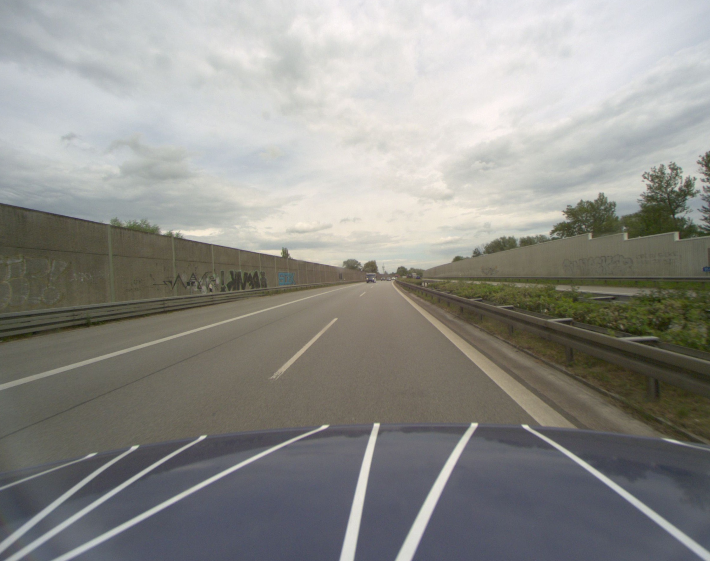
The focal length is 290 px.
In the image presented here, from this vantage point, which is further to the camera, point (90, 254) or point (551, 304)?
point (90, 254)

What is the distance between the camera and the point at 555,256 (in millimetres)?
29582

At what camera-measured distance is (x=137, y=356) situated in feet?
22.9

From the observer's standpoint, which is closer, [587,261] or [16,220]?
[16,220]

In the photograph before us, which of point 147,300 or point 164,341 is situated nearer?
point 164,341

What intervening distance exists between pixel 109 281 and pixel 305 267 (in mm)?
30909

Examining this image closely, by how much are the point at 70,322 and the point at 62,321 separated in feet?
6.30

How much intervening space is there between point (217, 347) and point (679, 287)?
23.6 m

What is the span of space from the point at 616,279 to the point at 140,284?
98.5 feet

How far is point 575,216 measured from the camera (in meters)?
62.7

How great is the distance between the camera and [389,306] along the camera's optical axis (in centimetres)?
1554

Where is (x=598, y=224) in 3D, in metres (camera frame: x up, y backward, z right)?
(11.24, -54.35, 49.11)

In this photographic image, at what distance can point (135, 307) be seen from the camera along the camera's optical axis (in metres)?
13.0

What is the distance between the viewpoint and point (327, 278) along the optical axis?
192 feet

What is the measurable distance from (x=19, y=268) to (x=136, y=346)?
658 cm

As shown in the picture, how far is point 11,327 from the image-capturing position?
29.2 ft

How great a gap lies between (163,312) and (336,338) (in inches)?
421

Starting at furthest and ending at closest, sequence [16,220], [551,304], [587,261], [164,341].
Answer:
[587,261], [16,220], [164,341], [551,304]

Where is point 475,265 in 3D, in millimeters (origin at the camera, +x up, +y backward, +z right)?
(3001, -55632, 24228)

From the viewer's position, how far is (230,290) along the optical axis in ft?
78.9

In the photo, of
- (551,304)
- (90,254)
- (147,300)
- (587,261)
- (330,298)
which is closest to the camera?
(551,304)

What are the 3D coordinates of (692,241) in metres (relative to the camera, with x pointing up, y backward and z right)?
(2.34, -15.84, 20.38)

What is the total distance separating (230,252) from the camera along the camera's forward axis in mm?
24447
